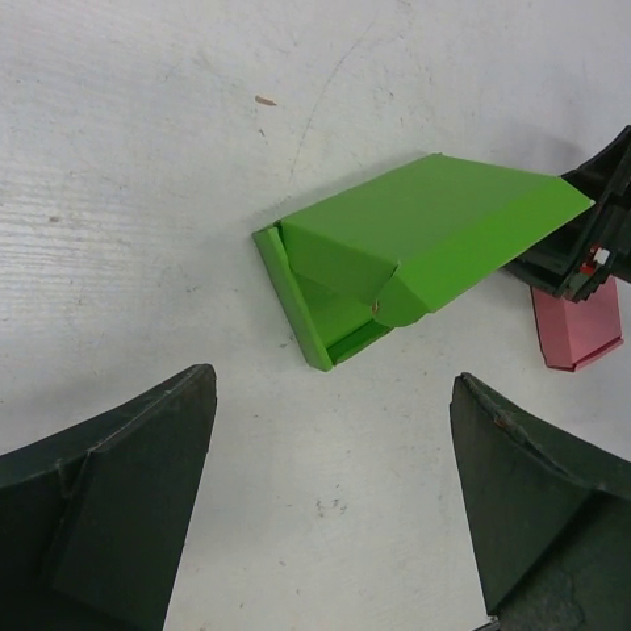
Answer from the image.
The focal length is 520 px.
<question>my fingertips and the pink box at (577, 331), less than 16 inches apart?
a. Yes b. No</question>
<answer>a. Yes</answer>
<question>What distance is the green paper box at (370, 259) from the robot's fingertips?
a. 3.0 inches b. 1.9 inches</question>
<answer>a. 3.0 inches</answer>
